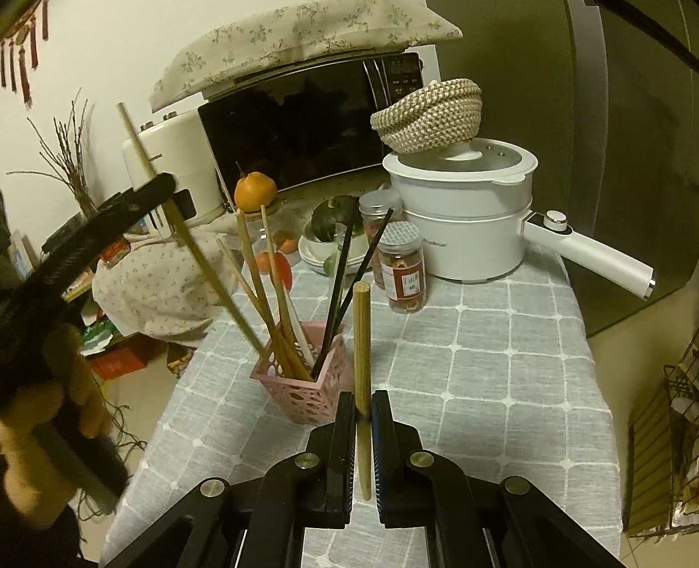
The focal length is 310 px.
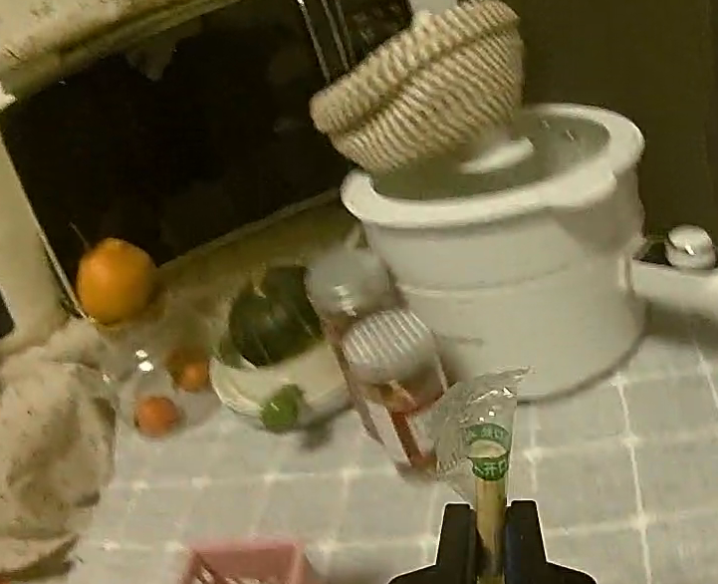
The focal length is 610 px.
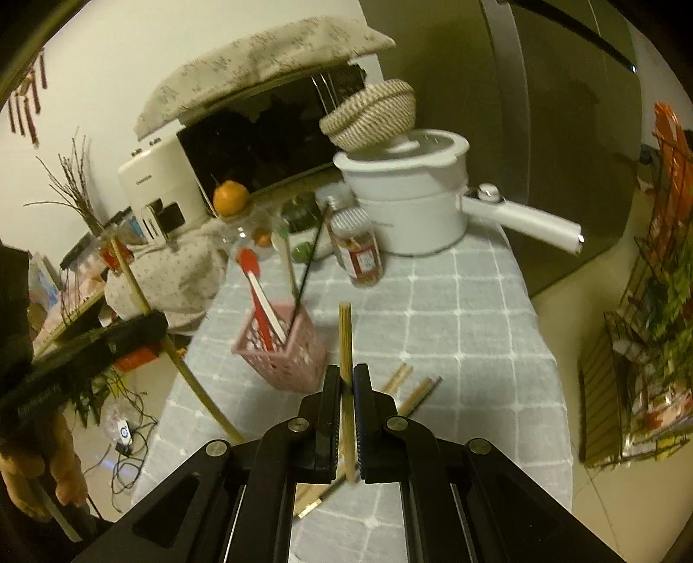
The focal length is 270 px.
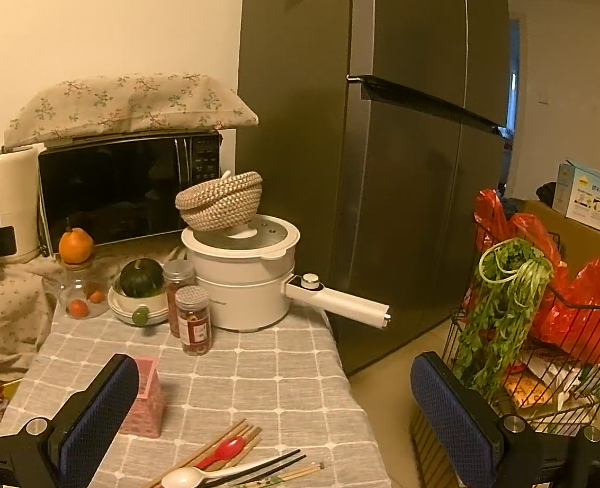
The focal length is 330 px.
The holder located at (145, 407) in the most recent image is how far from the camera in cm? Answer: Roughly 34.3 cm
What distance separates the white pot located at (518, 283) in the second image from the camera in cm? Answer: Roughly 39.9 cm
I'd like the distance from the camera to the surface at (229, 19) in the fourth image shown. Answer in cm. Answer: Roughly 92.8 cm
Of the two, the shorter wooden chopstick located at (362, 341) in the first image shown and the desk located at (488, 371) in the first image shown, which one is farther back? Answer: The desk
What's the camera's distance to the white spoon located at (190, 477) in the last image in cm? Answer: Roughly 30.5 cm
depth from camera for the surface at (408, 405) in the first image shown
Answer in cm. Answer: Roughly 31.6 cm
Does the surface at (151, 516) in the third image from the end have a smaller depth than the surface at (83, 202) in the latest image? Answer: Yep
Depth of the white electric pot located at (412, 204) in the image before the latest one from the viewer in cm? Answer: Roughly 36.9 cm
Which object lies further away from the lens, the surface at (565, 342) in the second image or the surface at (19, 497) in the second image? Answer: The surface at (19, 497) in the second image
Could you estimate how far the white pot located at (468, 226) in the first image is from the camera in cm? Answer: Roughly 37.6 cm
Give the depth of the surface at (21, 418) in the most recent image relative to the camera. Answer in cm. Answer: Roughly 31.7 cm
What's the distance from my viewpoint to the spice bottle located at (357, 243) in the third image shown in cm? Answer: Roughly 37.7 cm
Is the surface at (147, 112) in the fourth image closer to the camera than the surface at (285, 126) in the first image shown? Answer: Nope
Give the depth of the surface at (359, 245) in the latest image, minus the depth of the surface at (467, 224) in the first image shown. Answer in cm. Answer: 33.9 cm
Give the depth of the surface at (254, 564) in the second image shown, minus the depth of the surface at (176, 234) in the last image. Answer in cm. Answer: -49.8 cm
